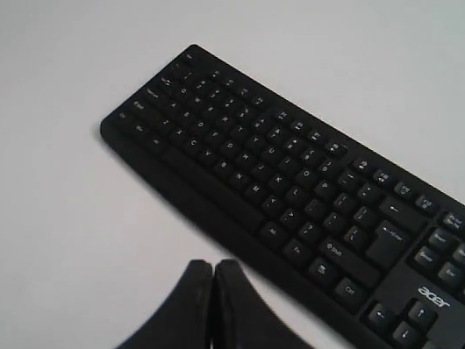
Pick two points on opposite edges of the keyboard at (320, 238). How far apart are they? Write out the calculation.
True span ≈ 14.3 cm
Endpoints: (282, 287), (384, 157)
Span in the image = √((384 − 282)² + (287 − 157)²) = 165 px
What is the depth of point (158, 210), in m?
0.390
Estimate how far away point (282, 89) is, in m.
0.445
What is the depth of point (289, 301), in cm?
34.2
